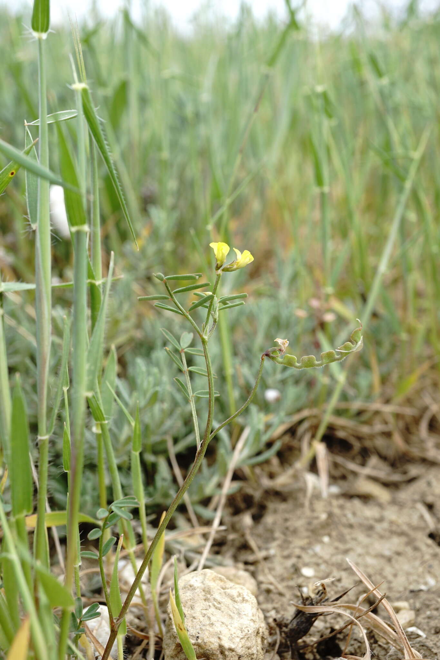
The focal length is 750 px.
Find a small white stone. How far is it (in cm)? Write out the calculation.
Location: (59, 211)
Edge pixels: (54, 185), (63, 237)
Apparent size = sqrt((63 - 54)**2 + (237 - 185)**2) = 53 px
Physical size ~ 2.6 cm
Depth = focal length * physical size / apparent size = 750 * 2.6 / 53 = 36.8 cm
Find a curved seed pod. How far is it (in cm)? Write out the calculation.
Location: (324, 355)
Edge pixels: (272, 361), (362, 344)
Apparent size = sqrt((362 - 272)**2 + (361 - 344)**2) = 92 px
Physical size ~ 2.4 cm
Depth = focal length * physical size / apparent size = 750 * 2.4 / 92 = 19.6 cm
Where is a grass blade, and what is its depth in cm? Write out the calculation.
Location: (105, 152)
Edge pixels: (82, 88), (136, 246)
Apparent size = sqrt((136 - 82)**2 + (246 - 88)**2) = 167 px
Physical size ~ 4.2 cm
Depth = focal length * physical size / apparent size = 750 * 4.2 / 167 = 18.9 cm
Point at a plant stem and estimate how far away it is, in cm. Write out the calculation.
Location: (43, 304)
Edge pixels: (43, 39), (43, 561)
Apparent size = 561 - 39 = 522 px
Physical size ~ 13.2 cm
Depth = focal length * physical size / apparent size = 750 * 13.2 / 522 = 19.0 cm
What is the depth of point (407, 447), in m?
0.36
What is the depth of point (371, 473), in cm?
34.4
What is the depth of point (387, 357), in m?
0.39
